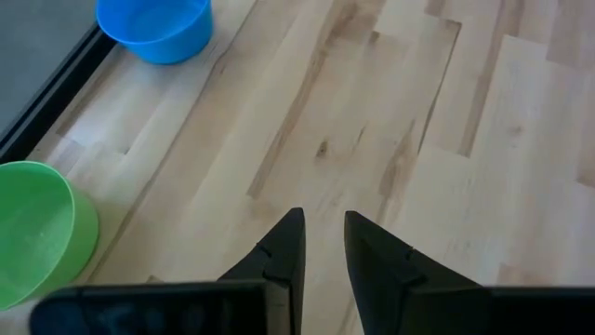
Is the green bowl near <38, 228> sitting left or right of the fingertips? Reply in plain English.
The green bowl near <38, 228> lies to the gripper's left.
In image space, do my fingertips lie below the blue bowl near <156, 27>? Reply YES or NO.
YES.
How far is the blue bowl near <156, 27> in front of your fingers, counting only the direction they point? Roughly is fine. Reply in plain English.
The forward offset of the blue bowl near <156, 27> from the gripper's fingertips along the gripper's pointing direction is 11 in.
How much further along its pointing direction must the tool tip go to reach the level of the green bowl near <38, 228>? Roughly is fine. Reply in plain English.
Looking down the gripper's axis, the fingertips are behind the green bowl near <38, 228> by 6 in.
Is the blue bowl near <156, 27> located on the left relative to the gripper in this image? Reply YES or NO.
YES
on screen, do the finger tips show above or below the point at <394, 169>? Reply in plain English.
The finger tips appear below the point at <394, 169> in the image.
